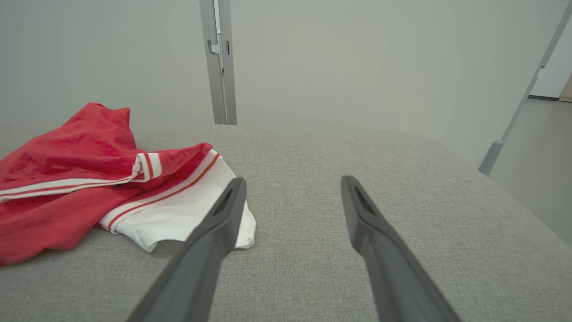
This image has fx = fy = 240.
1. How far away from the viewer does the sleeve near (178,219) sit? In cm, please. Return JSON.
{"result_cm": 22.6}
2. How far does the camera sit from the spot at (288,176)? In cm, please. Return JSON.
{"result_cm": 33.2}
3. Estimate how far from the lens the spot at (266,214) is. In cm, please. Return JSON.
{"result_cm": 26.9}
4. What's the range from the camera to the spot at (181,167)? In cm, please. Return JSON.
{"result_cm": 27.0}
5. What depth would a depth sensor at the camera report for the spot at (196,64)? In cm, please. Return JSON.
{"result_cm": 72.2}
6. Is the spot at (58,297) less than 40 cm away from where the picture was taken? Return JSON.
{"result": true}
